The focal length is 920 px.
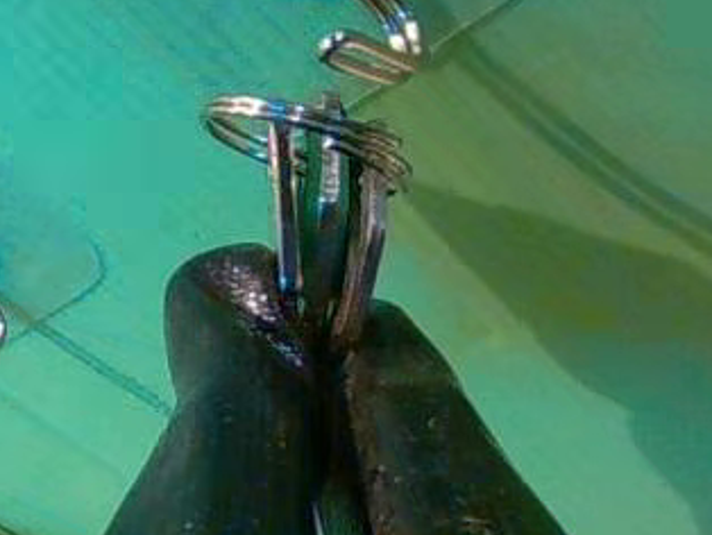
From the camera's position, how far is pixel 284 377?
8.0cm

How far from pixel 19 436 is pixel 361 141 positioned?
0.134 m

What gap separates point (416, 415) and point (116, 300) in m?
0.088

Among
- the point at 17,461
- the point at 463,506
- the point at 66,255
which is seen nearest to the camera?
the point at 463,506

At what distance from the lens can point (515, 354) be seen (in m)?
0.140

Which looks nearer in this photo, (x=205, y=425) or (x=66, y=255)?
(x=205, y=425)

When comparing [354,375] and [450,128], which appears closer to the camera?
[354,375]

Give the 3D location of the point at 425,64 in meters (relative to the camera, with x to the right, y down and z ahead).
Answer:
(0.007, -0.023, 0.106)

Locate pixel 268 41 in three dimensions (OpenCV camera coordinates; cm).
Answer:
(-1.1, -2.7, 10.8)

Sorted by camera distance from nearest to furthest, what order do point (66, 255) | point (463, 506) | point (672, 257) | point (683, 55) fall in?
1. point (463, 506)
2. point (683, 55)
3. point (672, 257)
4. point (66, 255)

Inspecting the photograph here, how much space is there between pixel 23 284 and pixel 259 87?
66 mm

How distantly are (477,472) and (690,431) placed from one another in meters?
0.087

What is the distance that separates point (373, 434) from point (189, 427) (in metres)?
0.015

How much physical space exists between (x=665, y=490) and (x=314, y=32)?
3.95 inches

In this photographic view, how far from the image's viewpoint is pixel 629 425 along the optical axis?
0.482 ft

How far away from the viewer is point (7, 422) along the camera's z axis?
191 mm

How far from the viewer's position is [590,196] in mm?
117

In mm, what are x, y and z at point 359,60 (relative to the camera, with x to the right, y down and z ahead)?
(0, -24, 104)

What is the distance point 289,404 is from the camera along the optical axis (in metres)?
0.076

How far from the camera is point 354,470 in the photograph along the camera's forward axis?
74mm

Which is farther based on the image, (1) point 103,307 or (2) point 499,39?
(1) point 103,307

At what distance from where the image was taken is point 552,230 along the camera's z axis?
12.2 cm

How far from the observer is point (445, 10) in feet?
0.330
